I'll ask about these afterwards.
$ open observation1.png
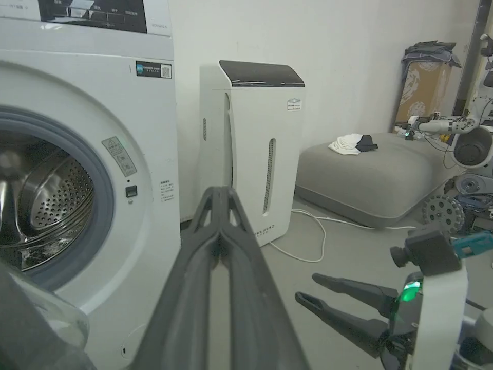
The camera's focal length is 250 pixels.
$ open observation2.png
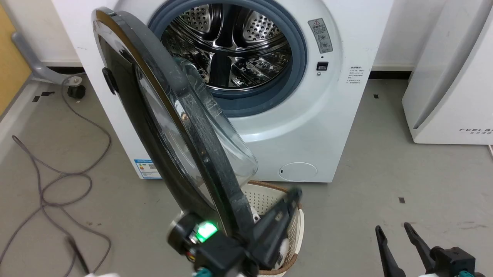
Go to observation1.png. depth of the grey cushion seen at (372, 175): 1.21 m.
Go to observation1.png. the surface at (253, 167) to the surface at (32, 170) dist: 0.67 m.
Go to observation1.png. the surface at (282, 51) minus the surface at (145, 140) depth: 0.76 m.
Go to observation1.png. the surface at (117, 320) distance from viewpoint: 0.54 m.
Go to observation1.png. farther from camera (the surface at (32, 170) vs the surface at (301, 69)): The surface at (301, 69).
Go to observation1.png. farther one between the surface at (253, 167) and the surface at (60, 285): The surface at (253, 167).
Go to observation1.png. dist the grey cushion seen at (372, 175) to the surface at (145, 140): 1.08 m.
